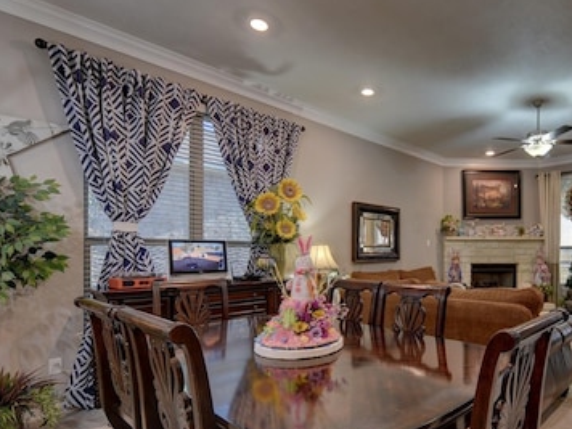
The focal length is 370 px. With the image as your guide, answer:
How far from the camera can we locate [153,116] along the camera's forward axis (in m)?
3.54

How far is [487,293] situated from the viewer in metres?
2.59

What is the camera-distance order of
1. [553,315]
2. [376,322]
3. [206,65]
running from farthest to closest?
[206,65]
[376,322]
[553,315]

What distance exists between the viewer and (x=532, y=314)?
230cm

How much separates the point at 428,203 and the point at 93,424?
5282 mm

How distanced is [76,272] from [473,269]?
5.61m

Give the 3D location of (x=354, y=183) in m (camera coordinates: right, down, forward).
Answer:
(0.99, -0.39, 5.06)

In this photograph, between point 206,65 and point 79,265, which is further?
point 206,65

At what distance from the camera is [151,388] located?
122cm

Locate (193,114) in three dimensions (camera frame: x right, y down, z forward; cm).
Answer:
(-74, -85, 374)

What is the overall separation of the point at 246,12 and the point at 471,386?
288cm

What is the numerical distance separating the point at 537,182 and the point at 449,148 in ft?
6.23

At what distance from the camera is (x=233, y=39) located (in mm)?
3347

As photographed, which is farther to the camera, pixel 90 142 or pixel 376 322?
pixel 90 142

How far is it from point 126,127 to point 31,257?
1.17 m

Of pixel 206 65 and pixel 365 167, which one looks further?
pixel 365 167

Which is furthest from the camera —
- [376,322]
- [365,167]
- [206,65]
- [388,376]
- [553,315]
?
[365,167]

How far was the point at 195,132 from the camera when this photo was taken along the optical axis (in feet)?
12.8

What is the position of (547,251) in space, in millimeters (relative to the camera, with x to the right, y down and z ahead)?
(4560, 625, 5615)

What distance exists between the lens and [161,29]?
3364mm

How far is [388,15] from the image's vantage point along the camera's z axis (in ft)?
9.18

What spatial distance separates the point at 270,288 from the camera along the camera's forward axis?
11.8 ft

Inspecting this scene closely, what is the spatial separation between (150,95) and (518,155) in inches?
218
